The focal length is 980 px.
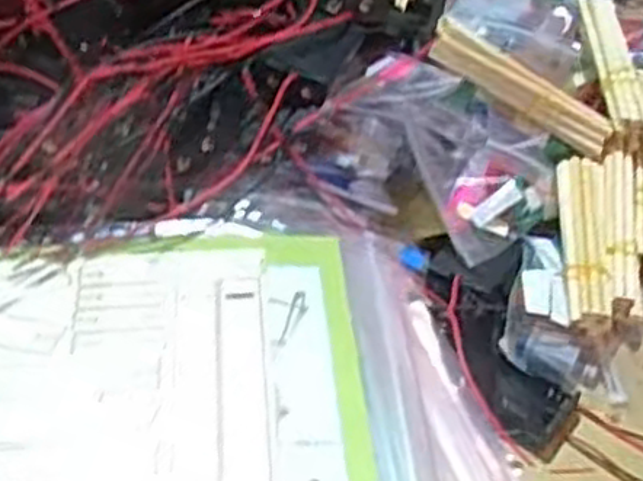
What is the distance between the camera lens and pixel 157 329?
0.361m

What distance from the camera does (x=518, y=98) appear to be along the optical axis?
1.596ft

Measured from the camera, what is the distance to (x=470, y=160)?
0.489m

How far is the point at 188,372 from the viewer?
13.58 inches

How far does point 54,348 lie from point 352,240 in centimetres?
13.3

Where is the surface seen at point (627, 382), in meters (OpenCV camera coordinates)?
(0.139, 0.065, 0.436)

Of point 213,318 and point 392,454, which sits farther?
point 213,318

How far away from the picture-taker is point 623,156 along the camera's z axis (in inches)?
19.22

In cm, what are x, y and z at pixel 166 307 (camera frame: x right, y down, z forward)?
(-5.8, 2.5, 36.9)

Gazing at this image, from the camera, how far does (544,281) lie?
1.475ft

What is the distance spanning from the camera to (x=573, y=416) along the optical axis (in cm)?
42.0

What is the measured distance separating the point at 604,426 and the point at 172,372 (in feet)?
0.641

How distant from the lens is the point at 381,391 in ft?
1.139

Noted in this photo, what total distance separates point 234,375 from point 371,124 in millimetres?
172

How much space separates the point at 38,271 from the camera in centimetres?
38.5

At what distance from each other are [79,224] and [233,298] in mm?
78

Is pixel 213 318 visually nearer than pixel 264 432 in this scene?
No

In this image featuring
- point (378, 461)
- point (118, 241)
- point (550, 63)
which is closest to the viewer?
point (378, 461)

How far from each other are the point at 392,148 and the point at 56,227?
164 mm

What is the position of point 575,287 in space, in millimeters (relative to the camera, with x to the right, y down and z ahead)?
(115, 21, 437)

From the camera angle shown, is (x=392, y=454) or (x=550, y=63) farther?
(x=550, y=63)

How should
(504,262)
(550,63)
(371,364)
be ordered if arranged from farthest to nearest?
(550,63) > (504,262) > (371,364)
